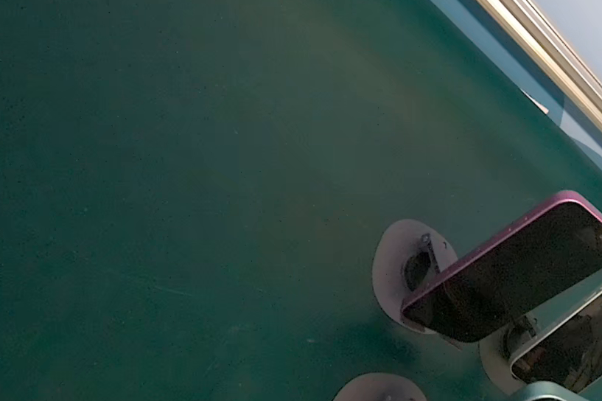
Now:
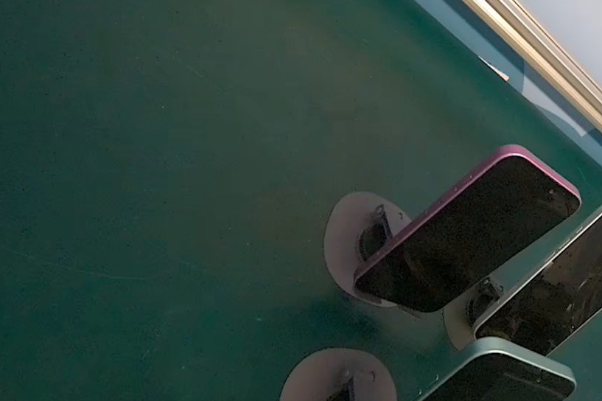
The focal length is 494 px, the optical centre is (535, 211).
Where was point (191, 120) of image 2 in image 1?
[260, 146]
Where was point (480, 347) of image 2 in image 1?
[533, 391]
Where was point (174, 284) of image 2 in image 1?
[236, 303]
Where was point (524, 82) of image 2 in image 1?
[563, 115]
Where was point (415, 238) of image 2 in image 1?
[464, 273]
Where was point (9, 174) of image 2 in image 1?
[101, 192]
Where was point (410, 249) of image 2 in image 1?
[458, 282]
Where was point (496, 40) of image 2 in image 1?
[539, 75]
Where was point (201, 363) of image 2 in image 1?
[256, 381]
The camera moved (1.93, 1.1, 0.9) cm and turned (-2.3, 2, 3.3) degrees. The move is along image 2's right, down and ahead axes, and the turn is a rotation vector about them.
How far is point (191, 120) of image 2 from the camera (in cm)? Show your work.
In image 1: (260, 146)
Lens distortion: small
Corrected for the turn = (260, 146) rotated by (2.3, -2, -3.3) degrees = (231, 141)
Disparity in x = 231 - 191 = 40 px
Pixels from centre = 231 - 535 = -304 px
Depth = (focal length * move right - pixels from centre * move ahead) / disparity = (494 * 1.93 - (-304) * 0.9) / 40 = (953.42 - (-273.6)) / 40 = 1227.02 / 40 = 30.7 cm
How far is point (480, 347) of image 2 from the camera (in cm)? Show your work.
In image 1: (533, 391)
Lens distortion: small, but non-square pixels can throw off triangulation
Estimated depth: about 21.4 cm
